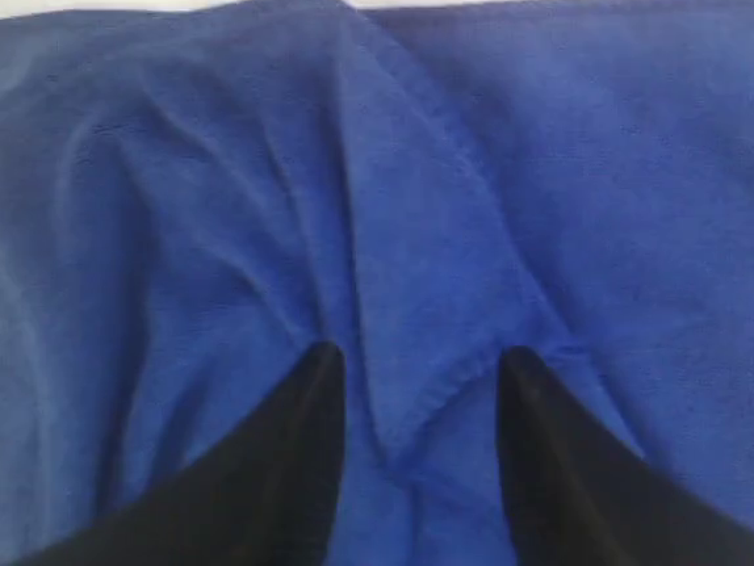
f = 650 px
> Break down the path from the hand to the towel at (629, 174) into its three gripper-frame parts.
Go 2.2 in right, 1.0 in up and 2.3 in forward.
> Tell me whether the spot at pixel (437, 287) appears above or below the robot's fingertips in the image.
The spot at pixel (437, 287) appears above the robot's fingertips in the image.
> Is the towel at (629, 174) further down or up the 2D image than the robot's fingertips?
In the 2D image, the towel at (629, 174) appears further up.
